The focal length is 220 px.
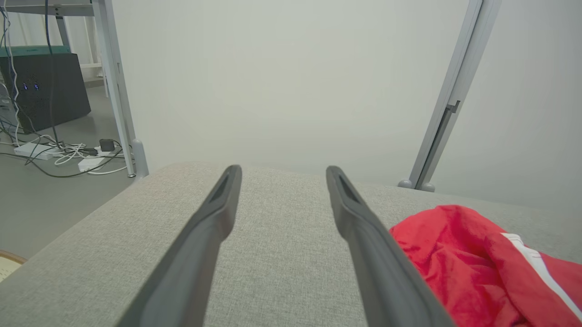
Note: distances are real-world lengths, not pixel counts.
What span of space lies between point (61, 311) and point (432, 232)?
1.266 ft

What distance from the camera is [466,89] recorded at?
0.582 meters

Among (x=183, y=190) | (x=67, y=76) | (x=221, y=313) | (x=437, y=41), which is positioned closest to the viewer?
(x=221, y=313)

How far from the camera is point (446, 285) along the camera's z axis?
0.668ft

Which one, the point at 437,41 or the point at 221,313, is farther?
the point at 437,41

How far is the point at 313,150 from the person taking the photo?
0.736 metres

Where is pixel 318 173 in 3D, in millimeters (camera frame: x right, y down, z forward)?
(95, 56, 765)

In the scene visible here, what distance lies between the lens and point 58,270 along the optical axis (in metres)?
0.229

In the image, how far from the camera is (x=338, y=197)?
86 mm

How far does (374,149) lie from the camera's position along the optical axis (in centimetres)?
69.7

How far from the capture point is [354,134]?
68.9 cm

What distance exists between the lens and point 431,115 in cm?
62.6

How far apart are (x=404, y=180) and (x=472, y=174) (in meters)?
0.196

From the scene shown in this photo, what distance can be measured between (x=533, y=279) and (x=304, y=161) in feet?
1.997

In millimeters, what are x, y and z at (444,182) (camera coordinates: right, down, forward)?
(492, 81, 700)

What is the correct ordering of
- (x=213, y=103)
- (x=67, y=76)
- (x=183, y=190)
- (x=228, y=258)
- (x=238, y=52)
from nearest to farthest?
1. (x=228, y=258)
2. (x=183, y=190)
3. (x=238, y=52)
4. (x=213, y=103)
5. (x=67, y=76)

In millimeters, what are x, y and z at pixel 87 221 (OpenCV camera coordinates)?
(-289, 92, 305)

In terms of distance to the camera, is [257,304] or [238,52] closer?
[257,304]

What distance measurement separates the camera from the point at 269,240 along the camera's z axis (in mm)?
279

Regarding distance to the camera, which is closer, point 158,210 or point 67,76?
point 158,210

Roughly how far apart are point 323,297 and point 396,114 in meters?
0.571

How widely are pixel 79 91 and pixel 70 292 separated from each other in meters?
2.182

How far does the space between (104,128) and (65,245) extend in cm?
188.9
